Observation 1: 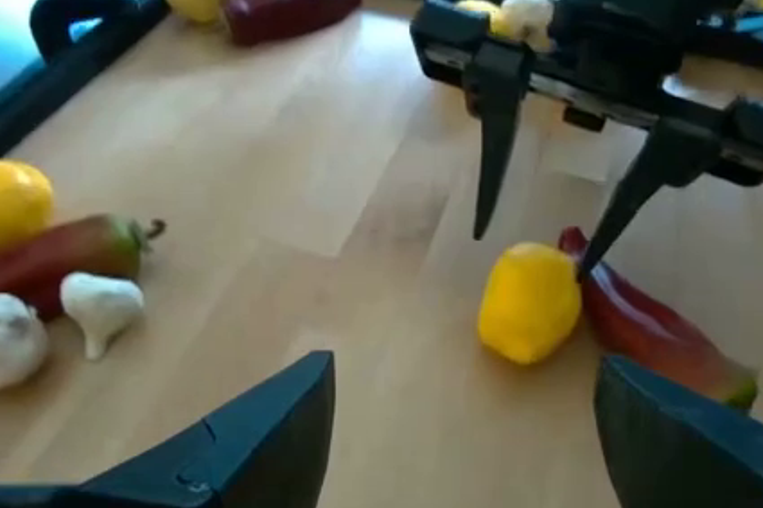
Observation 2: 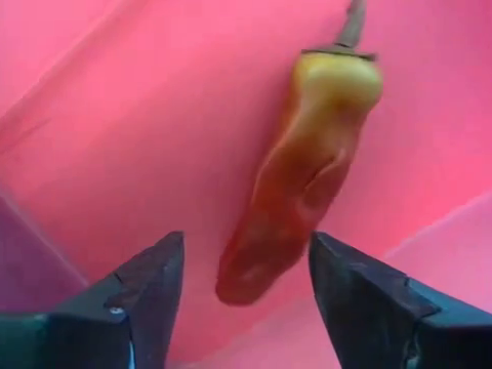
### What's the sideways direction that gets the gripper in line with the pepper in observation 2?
right

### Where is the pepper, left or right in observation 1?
left

